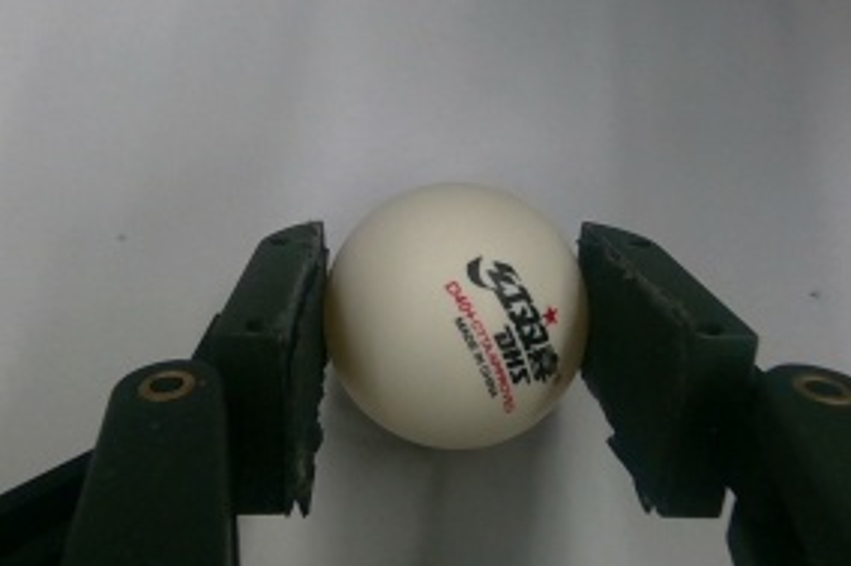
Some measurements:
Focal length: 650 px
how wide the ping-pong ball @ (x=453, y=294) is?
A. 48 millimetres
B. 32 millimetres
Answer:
B.
